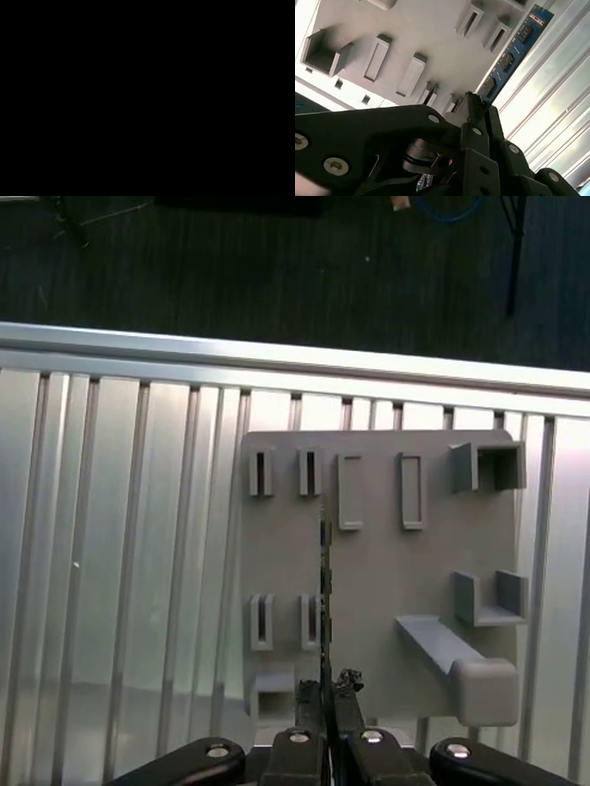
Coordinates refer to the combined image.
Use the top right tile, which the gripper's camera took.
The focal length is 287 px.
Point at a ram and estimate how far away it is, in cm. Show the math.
Location: (516, 41)
Edge pixels: (483, 98), (544, 8)
Size in the image = √((544 - 483)² + (98 - 8)²) = 109 px
Actual size ≈ 5.5 cm
Depth = focal length × actual size / size in the image = 287 × 5.5 / 109 = 14.5 cm
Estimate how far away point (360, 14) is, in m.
0.33
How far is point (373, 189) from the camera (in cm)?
10.0
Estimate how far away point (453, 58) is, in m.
0.35
